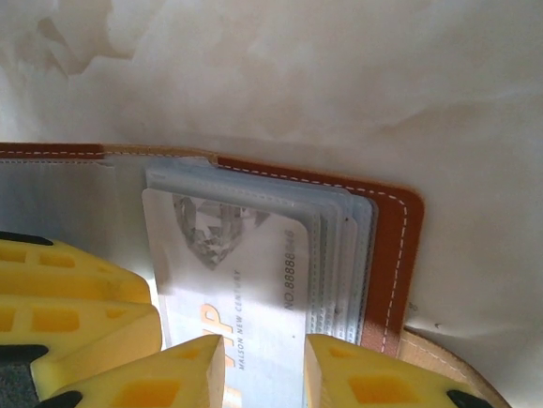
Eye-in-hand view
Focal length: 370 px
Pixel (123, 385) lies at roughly 6.6 centimetres from the camera.
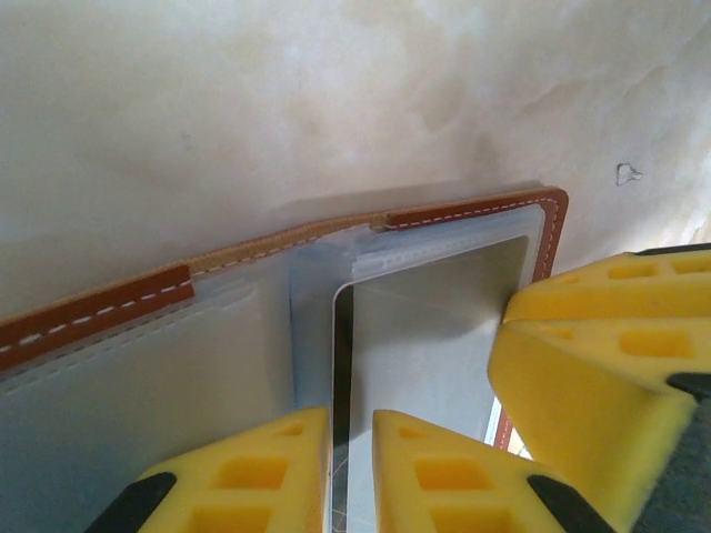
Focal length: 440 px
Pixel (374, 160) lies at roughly 8.7 centimetres from the camera.
